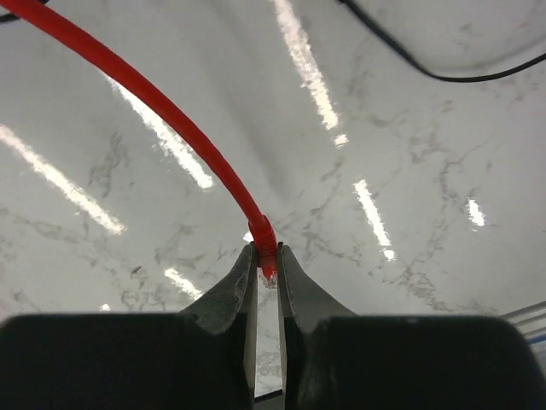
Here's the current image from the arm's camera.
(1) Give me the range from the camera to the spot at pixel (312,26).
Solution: 5.4 in
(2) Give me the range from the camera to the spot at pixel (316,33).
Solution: 5.4 in
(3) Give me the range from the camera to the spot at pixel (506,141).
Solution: 7.2 in
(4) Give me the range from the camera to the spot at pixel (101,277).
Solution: 8.4 in
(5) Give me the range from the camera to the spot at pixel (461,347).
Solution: 1.3 in
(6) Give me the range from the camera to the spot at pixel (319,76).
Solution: 5.9 in
